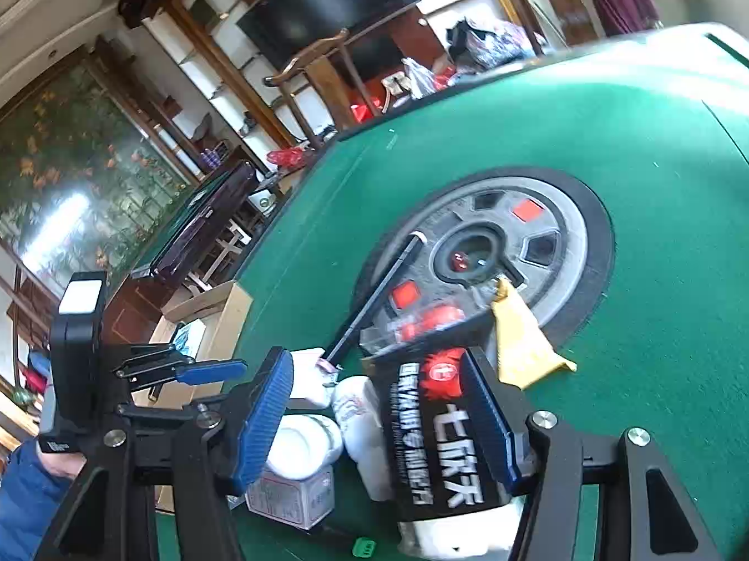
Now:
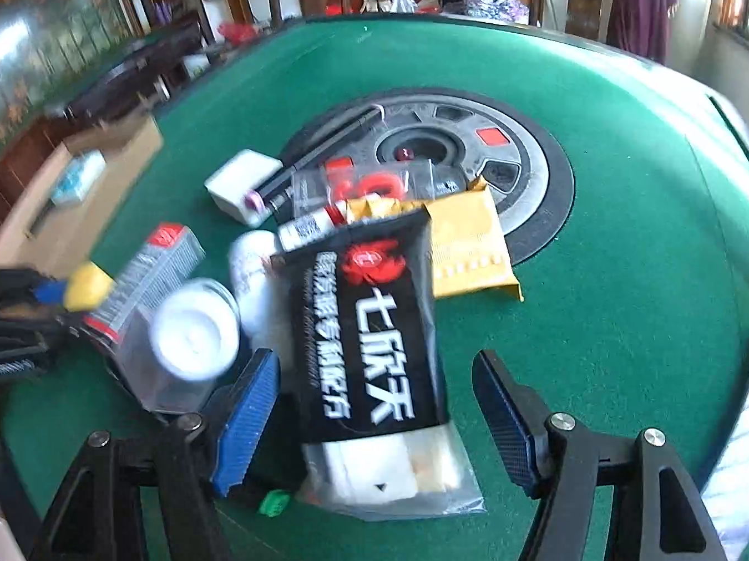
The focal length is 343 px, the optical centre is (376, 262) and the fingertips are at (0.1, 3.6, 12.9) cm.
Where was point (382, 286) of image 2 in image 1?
[455, 400]
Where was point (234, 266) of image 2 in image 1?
[336, 411]
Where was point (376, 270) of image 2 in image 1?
[449, 384]
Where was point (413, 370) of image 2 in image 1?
[481, 467]
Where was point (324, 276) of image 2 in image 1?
[407, 393]
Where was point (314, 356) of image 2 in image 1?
[403, 462]
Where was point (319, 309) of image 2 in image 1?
[405, 423]
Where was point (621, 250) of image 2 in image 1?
[668, 276]
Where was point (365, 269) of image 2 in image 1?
[441, 383]
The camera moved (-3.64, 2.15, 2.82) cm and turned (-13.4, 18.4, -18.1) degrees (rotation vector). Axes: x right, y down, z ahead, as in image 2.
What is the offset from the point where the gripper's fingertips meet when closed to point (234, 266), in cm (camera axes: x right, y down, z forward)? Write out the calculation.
Match in image 1: (336, 411)
Lens distortion: small
Without the rotation = (336, 411) rotated by (13.4, -18.4, 18.1) degrees = (189, 297)
Disparity in x = 189 - 234 = -45 px
Pixels from centre = 189 - 376 = -187 px
Depth = (focal length × move right - pixels from centre × move ahead) / disparity = (343 × (-3.64) - (-187) × 2.82) / (-45) = (-1248.52 - (-527.34)) / (-45) = -721.18 / (-45) = 16.0 cm
Right of the camera ≈ -7.1 cm
Down from the camera ≈ 0.2 cm
From the fingertips = (right, down, depth) - fingertips = (-7.1, 0.2, 16.0) - (0.1, 3.6, 12.9) = (-7.2, -3.4, 3.1) cm
Between the fingers? no
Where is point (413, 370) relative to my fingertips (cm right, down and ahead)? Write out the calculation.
Match in image 1: (481, 467)
Lens distortion: significant, but it mostly cancels in the depth
Without the rotation = (481, 467) rotated by (13.4, -18.4, 18.1) degrees = (316, 371)
Disparity in x = 316 - 413 = -97 px
Pixels from centre = 316 - 376 = -60 px
Depth = (focal length × move right - pixels from centre × move ahead) / disparity = (343 × (-3.64) - (-60) × 2.82) / (-97) = (-1248.52 - (-169.2)) / (-97) = -1079.32 / (-97) = 11.1 cm
Right of the camera = (x - centre x) × depth / focal length = (413 - 376) × 11.1 / 343 = 1.2 cm
Down from the camera = (y - centre y) × depth / focal length = (370 - 262) × 11.1 / 343 = 3.5 cm
From the fingertips = (right, down, depth) - fingertips = (1.2, 3.5, 11.1) - (0.1, 3.6, 12.9) = (1.1, -0.1, -1.8) cm
Between the fingers? yes
